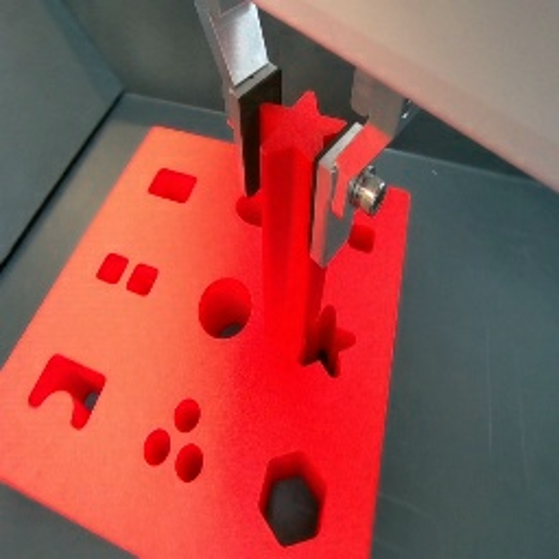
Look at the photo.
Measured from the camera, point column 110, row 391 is 20.1 cm away.
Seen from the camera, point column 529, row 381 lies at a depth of 24.7 cm.
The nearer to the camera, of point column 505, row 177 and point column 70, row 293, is point column 70, row 293.
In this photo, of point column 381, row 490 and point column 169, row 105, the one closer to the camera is point column 381, row 490.
